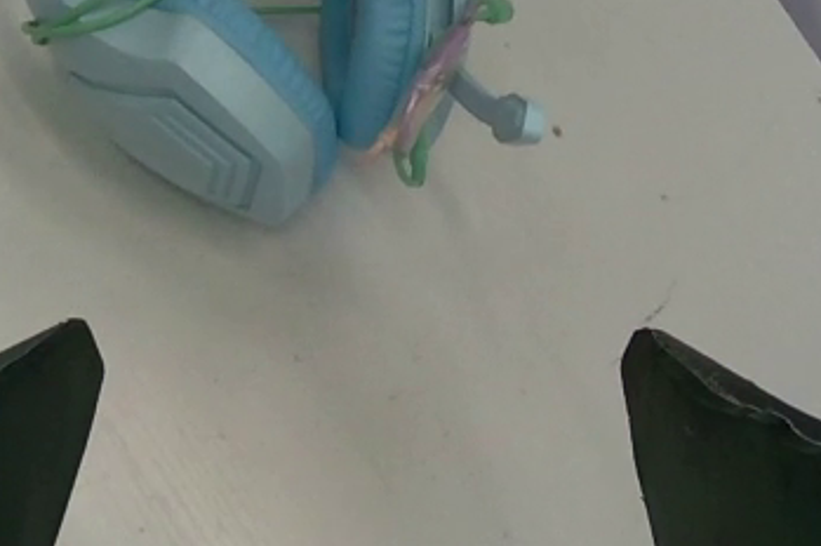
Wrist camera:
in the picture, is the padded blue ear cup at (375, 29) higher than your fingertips yes
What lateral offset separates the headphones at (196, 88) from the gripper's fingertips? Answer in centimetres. 6.8 cm left
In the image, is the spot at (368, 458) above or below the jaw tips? below
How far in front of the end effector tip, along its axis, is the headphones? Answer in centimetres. approx. 17.3 cm
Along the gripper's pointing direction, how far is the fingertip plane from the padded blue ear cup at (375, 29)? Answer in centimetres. approx. 20.6 cm
